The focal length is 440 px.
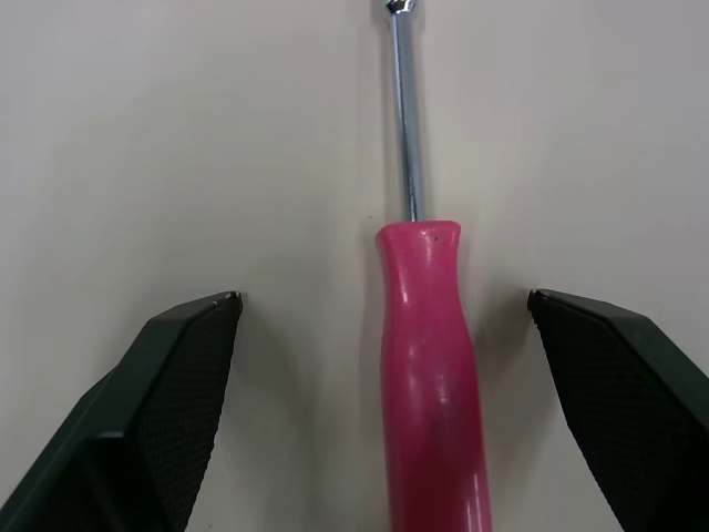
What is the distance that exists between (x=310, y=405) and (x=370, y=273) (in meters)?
0.035

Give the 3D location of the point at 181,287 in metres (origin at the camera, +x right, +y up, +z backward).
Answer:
(-0.043, -0.005, -0.110)

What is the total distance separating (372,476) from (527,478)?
3.6 cm

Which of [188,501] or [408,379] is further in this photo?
[408,379]

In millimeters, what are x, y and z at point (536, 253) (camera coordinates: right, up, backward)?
(47, 4, -110)

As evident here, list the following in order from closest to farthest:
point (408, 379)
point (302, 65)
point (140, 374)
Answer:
point (140, 374) → point (408, 379) → point (302, 65)

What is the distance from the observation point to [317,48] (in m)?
0.119

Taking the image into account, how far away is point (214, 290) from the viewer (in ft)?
0.358

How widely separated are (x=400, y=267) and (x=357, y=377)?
0.029 m

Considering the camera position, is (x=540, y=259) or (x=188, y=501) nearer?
(x=188, y=501)

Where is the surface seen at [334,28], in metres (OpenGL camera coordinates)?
(-0.005, 0.066, -0.120)

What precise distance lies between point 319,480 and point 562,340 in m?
0.063

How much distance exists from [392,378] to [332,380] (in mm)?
18

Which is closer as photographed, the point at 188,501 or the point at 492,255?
the point at 188,501

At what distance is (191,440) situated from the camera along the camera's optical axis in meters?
0.072

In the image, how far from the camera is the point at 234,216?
4.42 inches

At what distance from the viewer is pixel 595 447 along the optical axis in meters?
0.076

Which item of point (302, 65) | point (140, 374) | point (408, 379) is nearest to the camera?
point (140, 374)

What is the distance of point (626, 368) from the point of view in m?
0.066

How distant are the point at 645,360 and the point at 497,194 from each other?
59 millimetres

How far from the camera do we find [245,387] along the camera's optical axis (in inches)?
4.11

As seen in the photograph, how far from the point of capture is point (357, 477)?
0.101 m

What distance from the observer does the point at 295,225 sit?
0.111m
